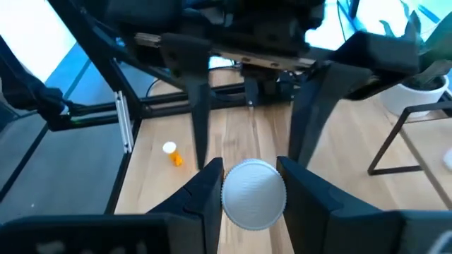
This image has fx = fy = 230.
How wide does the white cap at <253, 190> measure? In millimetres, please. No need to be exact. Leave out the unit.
26
